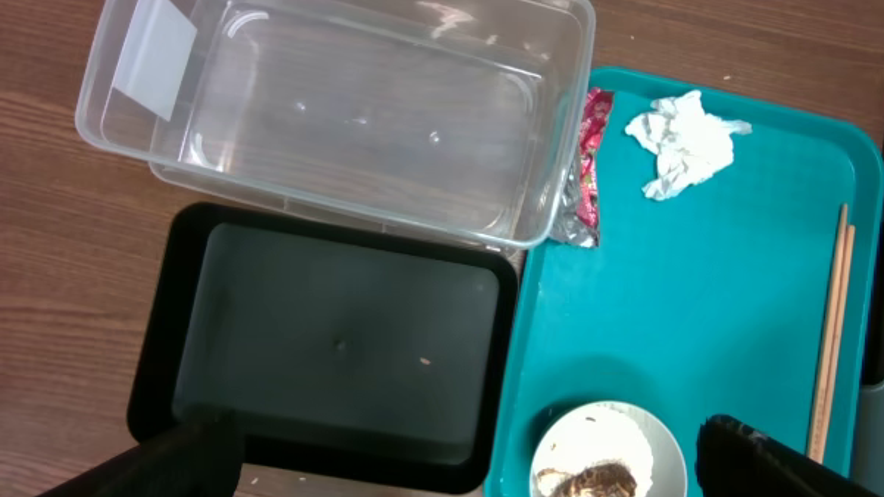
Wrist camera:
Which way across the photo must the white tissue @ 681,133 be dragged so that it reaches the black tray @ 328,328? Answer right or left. left
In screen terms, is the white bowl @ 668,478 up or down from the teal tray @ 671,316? down
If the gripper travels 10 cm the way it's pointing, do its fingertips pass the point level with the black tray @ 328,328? no
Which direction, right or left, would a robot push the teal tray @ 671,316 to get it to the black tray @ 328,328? left
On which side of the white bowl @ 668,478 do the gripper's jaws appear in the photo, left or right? left
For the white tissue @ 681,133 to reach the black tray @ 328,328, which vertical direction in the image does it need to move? down
